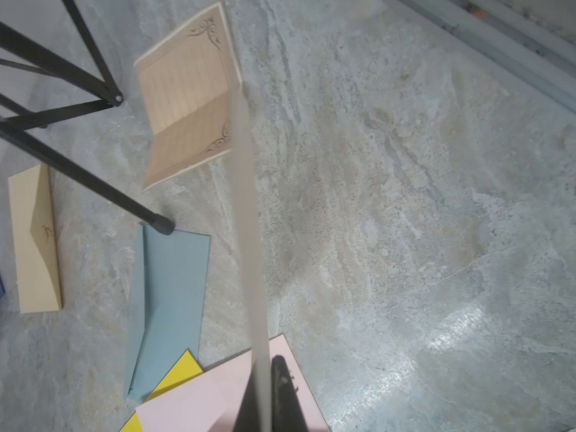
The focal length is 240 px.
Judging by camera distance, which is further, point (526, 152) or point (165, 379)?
point (165, 379)

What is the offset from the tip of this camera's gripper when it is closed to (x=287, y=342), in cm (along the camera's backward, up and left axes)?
(-15.1, -6.6, -0.7)

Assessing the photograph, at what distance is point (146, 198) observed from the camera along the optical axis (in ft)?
1.00

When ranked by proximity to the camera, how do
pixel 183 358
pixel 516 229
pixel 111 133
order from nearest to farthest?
pixel 516 229
pixel 183 358
pixel 111 133

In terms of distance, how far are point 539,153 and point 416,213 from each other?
90mm

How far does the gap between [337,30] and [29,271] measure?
1.835ft

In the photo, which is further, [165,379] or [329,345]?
[165,379]

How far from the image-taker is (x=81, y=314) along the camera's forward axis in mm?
332

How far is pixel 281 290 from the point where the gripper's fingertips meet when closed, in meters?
0.16

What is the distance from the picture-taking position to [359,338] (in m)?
0.23

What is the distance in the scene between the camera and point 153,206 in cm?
30.1

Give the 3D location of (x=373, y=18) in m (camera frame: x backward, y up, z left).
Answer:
(-0.242, 0.170, -0.077)

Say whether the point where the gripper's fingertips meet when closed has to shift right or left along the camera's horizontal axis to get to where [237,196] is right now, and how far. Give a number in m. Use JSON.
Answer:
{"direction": "left", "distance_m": 0.050}

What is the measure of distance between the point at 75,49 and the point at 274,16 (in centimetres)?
32.2

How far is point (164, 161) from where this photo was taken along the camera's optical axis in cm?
26.2

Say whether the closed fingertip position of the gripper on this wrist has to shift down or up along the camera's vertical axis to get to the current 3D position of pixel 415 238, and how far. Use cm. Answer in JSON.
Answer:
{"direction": "up", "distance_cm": 3.7}

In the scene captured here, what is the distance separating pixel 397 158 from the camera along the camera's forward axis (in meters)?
0.23

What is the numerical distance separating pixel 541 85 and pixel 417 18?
10.9cm

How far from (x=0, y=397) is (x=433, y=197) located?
74.9cm

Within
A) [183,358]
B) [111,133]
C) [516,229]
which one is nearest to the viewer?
[516,229]

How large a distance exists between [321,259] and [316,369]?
0.10m

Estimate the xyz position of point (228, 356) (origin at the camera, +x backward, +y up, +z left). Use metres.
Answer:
(-0.261, -0.148, 0.068)

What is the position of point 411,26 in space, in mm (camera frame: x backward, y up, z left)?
(-233, 155, -108)

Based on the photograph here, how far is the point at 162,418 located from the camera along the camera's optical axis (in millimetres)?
280

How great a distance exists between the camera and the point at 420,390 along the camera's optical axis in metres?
0.21

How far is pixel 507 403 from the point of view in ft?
0.64

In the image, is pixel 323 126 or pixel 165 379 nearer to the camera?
pixel 323 126
